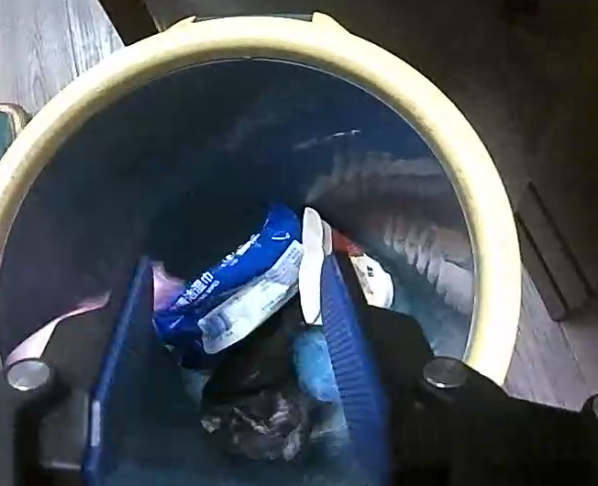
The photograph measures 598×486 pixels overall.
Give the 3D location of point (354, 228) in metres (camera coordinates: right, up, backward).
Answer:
(0.039, 0.009, -0.392)

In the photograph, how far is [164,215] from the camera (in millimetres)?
379

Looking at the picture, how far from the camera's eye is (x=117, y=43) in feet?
2.041

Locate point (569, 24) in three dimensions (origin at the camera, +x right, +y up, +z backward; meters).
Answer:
(0.300, 0.221, -0.529)

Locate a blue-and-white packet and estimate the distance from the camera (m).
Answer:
[234,284], 0.419 m

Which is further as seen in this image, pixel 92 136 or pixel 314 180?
pixel 314 180

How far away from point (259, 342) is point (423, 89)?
246 millimetres

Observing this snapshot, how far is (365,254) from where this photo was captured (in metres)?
0.396

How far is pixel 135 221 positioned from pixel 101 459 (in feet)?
0.991

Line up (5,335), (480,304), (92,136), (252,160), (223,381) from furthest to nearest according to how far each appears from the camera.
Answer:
(223,381)
(252,160)
(92,136)
(5,335)
(480,304)

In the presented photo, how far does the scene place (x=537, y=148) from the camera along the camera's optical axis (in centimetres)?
49.7

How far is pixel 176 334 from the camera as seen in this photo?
0.428 meters

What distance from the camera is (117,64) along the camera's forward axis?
27.3 centimetres

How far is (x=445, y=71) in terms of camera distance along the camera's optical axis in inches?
21.16

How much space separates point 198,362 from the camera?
0.438 metres

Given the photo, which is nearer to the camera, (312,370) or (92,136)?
(92,136)

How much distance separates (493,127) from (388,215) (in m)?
0.232

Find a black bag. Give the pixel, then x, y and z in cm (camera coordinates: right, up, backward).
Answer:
(253, 423), at (-3.0, -13.1, -39.4)

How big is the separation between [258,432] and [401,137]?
9.40 inches
